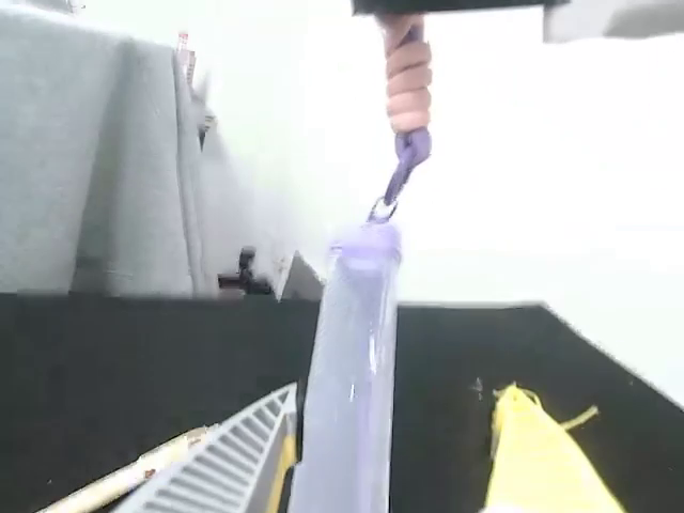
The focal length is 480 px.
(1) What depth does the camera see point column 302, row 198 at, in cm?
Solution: About 160.9 cm from the camera.
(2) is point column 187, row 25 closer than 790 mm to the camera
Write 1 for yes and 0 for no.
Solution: 0
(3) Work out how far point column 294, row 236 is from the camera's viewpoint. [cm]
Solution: 164.6 cm from the camera.
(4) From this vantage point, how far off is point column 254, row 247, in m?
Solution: Roughly 1.903 m.
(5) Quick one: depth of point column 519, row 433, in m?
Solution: Approximately 0.095 m.
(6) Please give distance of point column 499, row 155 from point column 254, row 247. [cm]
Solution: They're about 117.3 cm apart.
